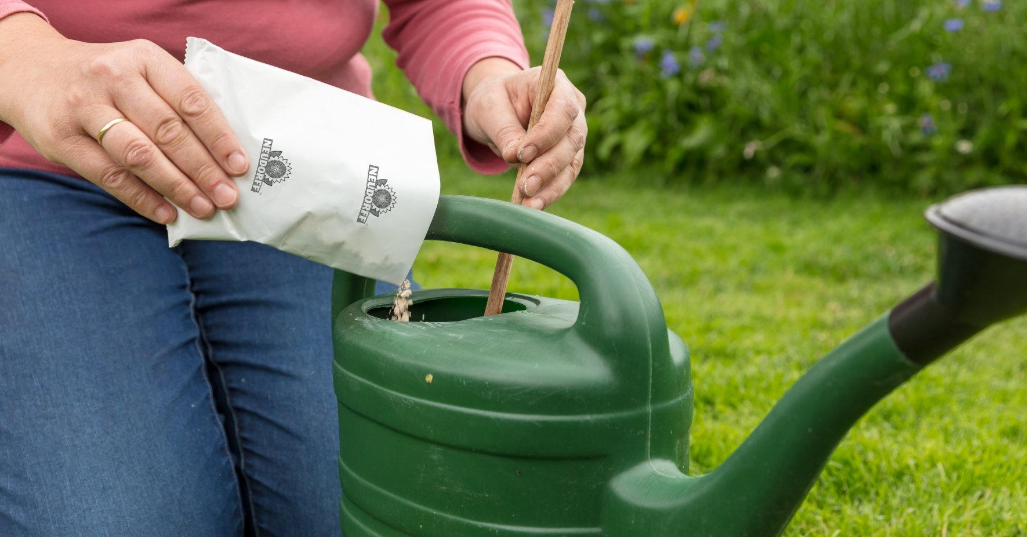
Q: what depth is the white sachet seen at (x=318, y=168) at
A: 84.9 cm
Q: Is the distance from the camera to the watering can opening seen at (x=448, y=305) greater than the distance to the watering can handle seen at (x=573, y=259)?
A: yes
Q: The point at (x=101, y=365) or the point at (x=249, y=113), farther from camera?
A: the point at (x=101, y=365)
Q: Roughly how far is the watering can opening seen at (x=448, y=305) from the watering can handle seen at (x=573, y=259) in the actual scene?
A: 16.9 cm
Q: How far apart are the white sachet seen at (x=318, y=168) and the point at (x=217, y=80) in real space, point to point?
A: 8.2 cm
